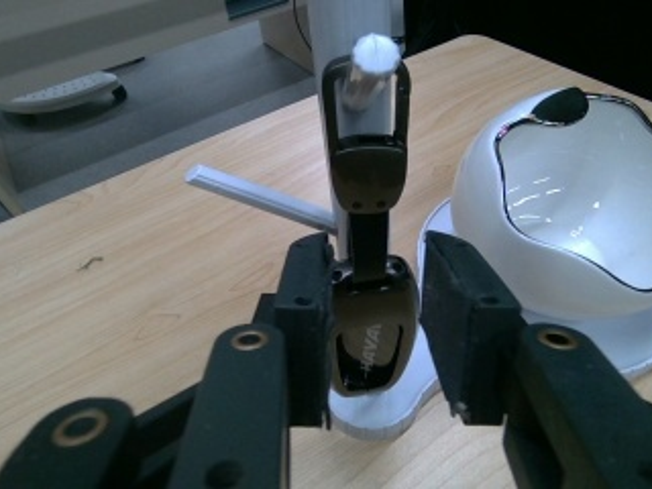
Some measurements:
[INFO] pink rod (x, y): not visible
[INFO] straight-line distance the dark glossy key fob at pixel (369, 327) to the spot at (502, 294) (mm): 83
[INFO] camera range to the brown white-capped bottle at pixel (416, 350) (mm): not in the image
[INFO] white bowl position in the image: (604, 204)
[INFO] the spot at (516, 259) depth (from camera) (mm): 218
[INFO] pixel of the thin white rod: (255, 194)
